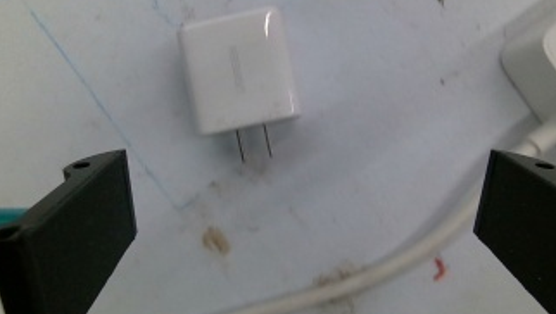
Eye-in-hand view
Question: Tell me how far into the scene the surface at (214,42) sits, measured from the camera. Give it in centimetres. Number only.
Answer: 15.9

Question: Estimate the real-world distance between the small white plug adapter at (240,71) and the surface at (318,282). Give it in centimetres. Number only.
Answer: 11.0

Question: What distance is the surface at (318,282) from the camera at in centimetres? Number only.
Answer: 18.8

